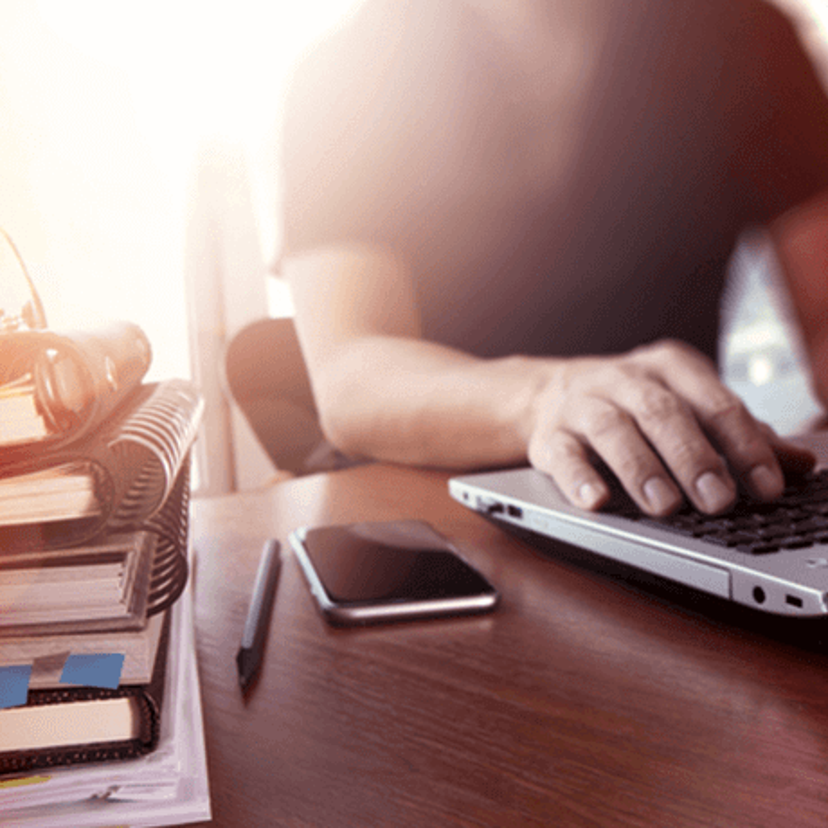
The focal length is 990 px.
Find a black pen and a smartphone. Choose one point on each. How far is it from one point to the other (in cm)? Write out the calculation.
Black pen: at (258, 616), depth ≈ 49.9 cm
Smartphone: at (387, 573), depth ≈ 54.2 cm
Difference across the image ≈ 6.7 cm
Depth difference = 54.2 - 49.9 = 4.3 cm
Distance = sqrt(difference across the image^2 + depth difference^2) = sqrt(6.7^2 + 4.3^2) = 8.0 cm
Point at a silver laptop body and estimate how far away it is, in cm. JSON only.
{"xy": [683, 551], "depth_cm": 48.9}
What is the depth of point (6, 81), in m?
0.450
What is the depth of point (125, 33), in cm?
51.2
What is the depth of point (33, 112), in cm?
46.1
